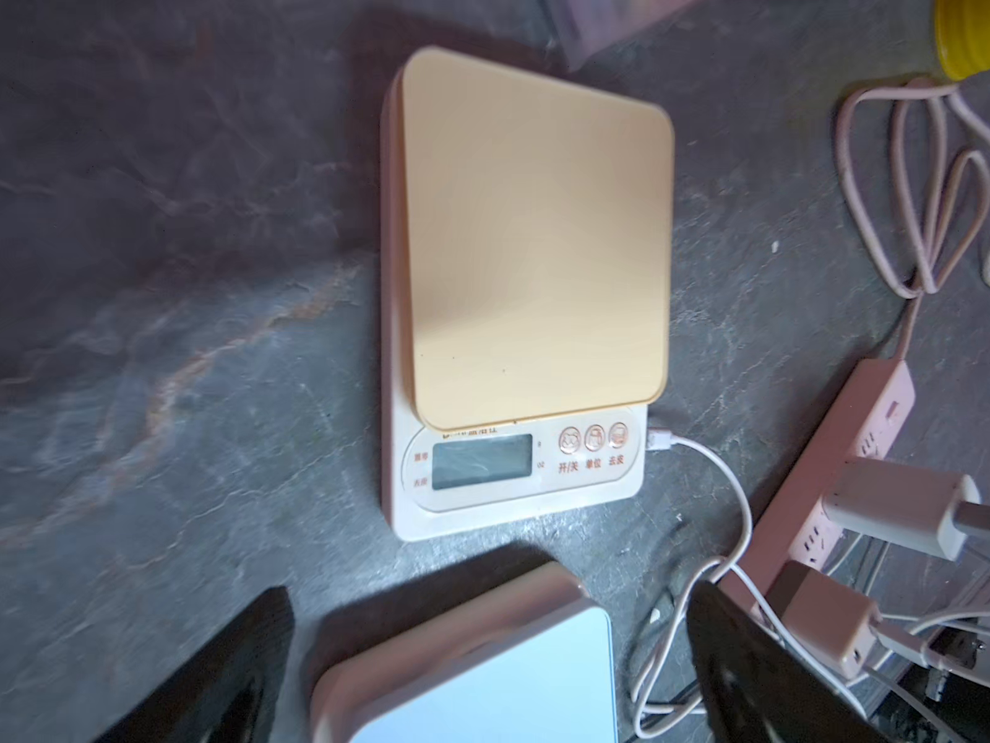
gripper-frame offset to the gold-topped scale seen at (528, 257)? Answer in centimeters. Positive means right and down and forward.
[1.6, -5.1, 10.1]

Compared with the jaws, is the pink power strip on the left or the right?
right

remaining gripper advance to the pink power strip? Answer in centimeters.
17.2

